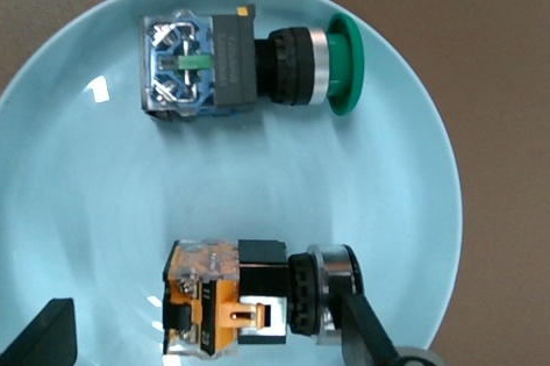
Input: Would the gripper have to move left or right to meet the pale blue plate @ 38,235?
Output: Left
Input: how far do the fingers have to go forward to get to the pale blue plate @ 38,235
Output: Approx. 0.8 cm
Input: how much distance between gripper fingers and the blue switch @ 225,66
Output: Approx. 8.6 cm
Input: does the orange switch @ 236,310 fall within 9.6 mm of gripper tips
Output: Nope
